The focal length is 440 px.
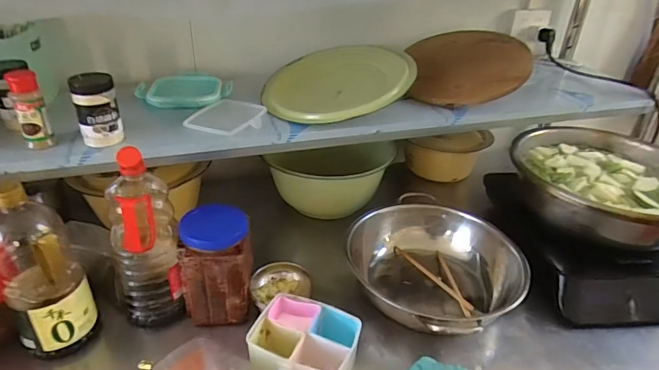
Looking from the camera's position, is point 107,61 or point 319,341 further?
point 107,61

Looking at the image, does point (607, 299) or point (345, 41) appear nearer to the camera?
point (607, 299)

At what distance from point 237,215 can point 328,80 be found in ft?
1.193

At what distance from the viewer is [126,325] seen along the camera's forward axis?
77.5 cm

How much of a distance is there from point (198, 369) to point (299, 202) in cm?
48.0

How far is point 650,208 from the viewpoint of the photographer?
0.788 m

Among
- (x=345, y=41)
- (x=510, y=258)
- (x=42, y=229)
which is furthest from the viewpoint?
(x=345, y=41)

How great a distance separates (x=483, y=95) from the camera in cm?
87.1

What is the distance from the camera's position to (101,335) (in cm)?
74.8

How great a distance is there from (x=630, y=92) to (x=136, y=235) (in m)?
1.089

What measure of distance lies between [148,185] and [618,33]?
53.43 inches

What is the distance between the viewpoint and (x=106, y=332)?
752mm

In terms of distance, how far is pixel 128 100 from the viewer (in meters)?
0.968

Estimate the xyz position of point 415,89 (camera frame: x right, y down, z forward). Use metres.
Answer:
(0.173, -0.193, 0.897)

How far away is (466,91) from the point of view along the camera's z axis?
2.894 ft

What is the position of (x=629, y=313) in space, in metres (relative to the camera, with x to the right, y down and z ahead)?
(0.547, 0.236, 0.812)

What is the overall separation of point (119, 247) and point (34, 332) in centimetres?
16.9

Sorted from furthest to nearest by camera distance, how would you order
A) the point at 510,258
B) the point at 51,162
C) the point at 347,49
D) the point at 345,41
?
the point at 345,41 → the point at 347,49 → the point at 510,258 → the point at 51,162

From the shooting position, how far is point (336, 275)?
36.31 inches

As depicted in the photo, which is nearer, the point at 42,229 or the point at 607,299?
the point at 42,229

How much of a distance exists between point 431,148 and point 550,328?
20.21 inches

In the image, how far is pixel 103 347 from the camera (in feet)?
2.445

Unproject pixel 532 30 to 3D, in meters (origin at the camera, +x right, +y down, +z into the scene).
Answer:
(0.538, -0.409, 1.176)
